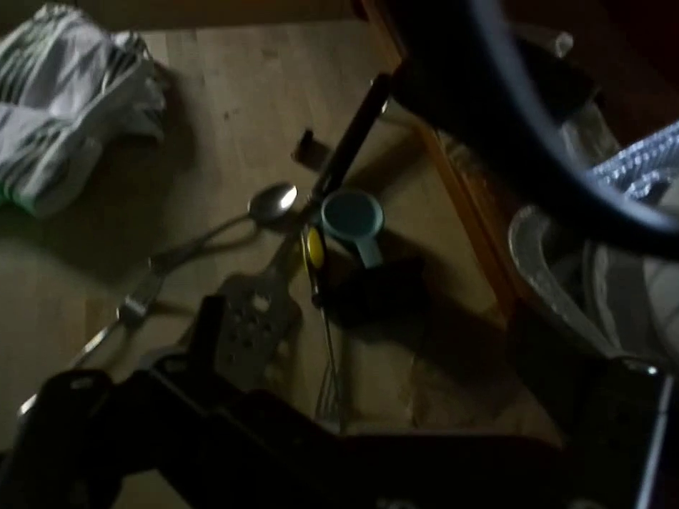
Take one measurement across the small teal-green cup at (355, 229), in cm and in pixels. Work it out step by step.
True size ≈ 6.5 cm
Edge pixels: (323, 229), (382, 229)
Apparent size = 382 − 323 = 59 px
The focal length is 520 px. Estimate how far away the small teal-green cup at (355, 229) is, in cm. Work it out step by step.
Depth = focal length × true size ÷ apparent size = 520 × 6.5 ÷ 59 = 57.3 cm
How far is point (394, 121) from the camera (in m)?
0.73
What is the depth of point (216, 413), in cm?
9.2
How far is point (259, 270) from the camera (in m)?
0.59
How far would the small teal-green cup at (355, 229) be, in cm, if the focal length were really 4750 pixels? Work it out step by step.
Depth = focal length × true size ÷ apparent size = 4750 × 6.5 ÷ 59 = 523.3 cm
